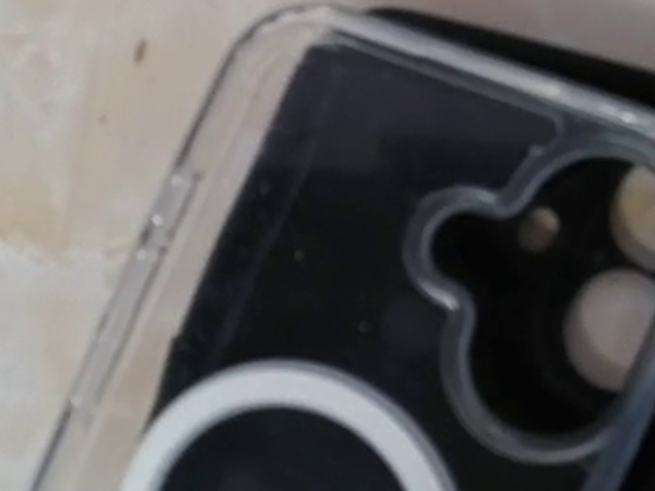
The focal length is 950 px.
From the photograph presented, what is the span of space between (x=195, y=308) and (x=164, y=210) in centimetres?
2.4

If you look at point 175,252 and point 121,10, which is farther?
point 121,10

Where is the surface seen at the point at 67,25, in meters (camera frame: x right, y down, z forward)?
(-0.054, -0.045, 0.188)

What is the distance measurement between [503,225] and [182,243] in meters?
0.057

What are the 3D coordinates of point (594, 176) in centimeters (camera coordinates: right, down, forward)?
(3.7, -0.9, 12.8)

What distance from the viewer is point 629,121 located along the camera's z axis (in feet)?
0.407

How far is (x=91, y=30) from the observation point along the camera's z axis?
0.184m

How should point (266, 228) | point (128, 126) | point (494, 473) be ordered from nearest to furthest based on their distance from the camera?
point (494, 473), point (266, 228), point (128, 126)

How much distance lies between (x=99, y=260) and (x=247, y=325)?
4.4cm

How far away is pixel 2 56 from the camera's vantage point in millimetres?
196

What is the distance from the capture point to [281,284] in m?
0.141

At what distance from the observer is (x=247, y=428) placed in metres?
0.137

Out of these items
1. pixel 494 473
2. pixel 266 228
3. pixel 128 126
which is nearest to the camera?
pixel 494 473

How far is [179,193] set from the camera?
0.535 feet

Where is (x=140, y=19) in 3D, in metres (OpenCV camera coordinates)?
(-0.036, -0.044, 0.179)

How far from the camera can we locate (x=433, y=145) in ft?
0.443

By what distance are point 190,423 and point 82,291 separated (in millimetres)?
45

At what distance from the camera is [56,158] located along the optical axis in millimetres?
183

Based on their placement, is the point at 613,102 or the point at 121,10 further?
the point at 121,10

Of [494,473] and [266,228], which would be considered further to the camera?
[266,228]

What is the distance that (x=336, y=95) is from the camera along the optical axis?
143 millimetres

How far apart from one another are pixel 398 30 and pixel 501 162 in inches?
1.11

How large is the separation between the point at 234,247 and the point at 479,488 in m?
0.053
